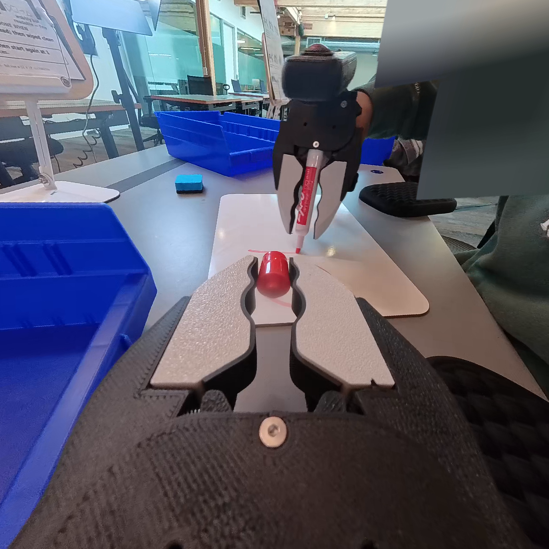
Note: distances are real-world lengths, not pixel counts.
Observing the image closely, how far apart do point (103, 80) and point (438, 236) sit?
6189mm

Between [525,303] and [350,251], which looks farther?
[350,251]

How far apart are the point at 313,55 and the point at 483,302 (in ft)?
0.93

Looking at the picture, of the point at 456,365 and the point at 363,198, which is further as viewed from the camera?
the point at 363,198

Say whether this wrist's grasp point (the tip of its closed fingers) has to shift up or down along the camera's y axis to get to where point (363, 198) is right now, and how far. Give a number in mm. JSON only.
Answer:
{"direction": "up", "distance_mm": 141}

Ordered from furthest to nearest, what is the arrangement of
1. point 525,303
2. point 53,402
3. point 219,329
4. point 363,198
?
point 363,198
point 525,303
point 53,402
point 219,329

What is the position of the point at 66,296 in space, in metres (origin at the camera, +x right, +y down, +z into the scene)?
(-0.163, 0.017, 0.181)

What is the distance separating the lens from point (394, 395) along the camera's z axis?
0.06 metres

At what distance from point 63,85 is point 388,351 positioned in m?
0.50

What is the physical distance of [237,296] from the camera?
9.5 cm

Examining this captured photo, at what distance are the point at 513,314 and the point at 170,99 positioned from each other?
382.8 cm

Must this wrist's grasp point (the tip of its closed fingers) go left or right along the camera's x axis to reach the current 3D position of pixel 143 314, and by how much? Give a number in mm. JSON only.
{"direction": "left", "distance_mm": 96}

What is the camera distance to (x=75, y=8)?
0.54m

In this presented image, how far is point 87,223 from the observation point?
15.4 centimetres

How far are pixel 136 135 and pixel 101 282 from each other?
83.6 centimetres

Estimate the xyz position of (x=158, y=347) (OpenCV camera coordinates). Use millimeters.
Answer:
(-37, 23, 73)

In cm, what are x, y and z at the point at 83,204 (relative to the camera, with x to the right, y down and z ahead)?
(-12.0, -4.5, 14.6)

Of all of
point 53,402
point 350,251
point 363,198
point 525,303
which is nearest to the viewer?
point 53,402

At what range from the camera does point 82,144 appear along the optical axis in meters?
3.29

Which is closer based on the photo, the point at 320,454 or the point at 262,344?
the point at 320,454

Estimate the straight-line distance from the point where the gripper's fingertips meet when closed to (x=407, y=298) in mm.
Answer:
177

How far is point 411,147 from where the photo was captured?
729 mm

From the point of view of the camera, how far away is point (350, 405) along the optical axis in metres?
0.06

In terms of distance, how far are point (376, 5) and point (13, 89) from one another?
24.136ft

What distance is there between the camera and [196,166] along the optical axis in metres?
0.60

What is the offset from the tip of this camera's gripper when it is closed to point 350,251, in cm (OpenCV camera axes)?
(10.3, -2.2, 16.7)

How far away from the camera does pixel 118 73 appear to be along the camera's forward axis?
680mm
